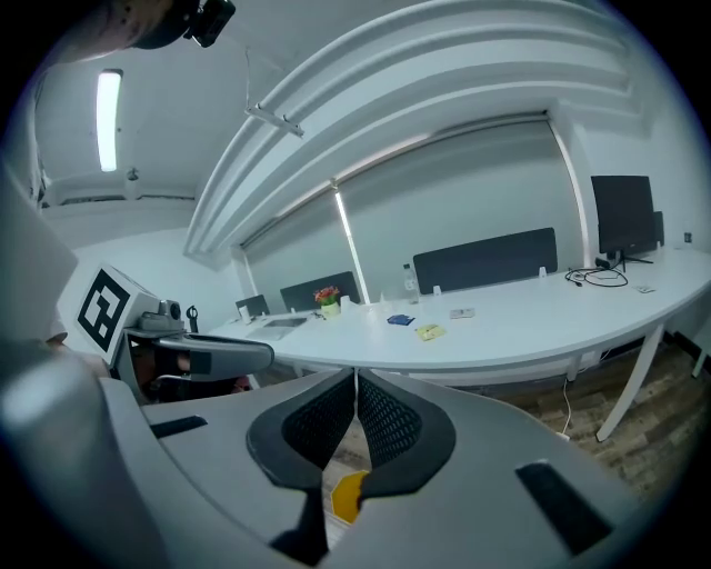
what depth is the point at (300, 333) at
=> 90.0 centimeters.
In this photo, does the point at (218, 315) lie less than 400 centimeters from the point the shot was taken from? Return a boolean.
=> True
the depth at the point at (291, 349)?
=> 72.9 centimeters.
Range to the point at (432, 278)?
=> 87.5 centimeters.
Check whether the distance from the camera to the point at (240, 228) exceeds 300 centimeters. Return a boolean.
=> False
